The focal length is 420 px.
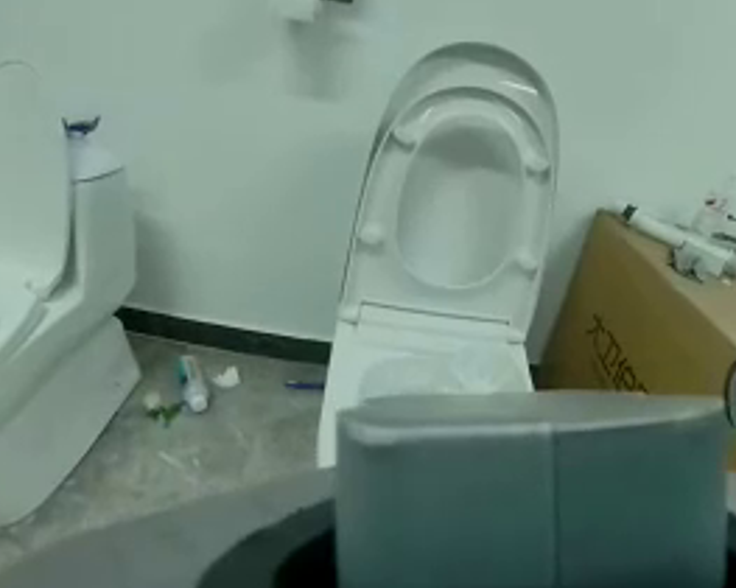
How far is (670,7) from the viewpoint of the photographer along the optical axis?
27.26 inches

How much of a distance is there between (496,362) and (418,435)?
0.773 meters

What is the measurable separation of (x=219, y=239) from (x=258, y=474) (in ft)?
2.027

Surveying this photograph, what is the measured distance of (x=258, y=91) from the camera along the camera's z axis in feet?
3.201

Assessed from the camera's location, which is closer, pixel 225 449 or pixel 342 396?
pixel 342 396

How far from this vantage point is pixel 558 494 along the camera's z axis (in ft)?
0.189

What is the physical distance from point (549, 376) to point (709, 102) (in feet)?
2.995

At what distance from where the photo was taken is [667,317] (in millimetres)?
656

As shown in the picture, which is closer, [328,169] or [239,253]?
[328,169]

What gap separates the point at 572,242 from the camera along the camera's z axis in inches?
41.37

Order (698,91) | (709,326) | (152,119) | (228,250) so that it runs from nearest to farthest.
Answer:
(709,326) → (698,91) → (152,119) → (228,250)

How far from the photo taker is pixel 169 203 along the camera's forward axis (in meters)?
1.159

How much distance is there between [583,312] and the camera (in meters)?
1.001

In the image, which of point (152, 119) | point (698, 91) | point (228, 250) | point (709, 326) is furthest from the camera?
point (228, 250)

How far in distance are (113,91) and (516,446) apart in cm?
129.9

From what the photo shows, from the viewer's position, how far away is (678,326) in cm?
62.2

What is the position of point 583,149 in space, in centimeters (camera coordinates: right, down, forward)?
(52.6, -36.2, 91.6)

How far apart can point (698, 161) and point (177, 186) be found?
141.6 cm

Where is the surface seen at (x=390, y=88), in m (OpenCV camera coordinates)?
(0.035, -0.479, 0.929)

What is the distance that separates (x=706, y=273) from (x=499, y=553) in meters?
0.976

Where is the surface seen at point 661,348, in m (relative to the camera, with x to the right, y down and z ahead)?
(0.537, 0.117, 0.662)

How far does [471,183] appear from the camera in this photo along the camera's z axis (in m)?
0.787

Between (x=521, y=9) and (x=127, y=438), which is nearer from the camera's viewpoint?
(x=521, y=9)
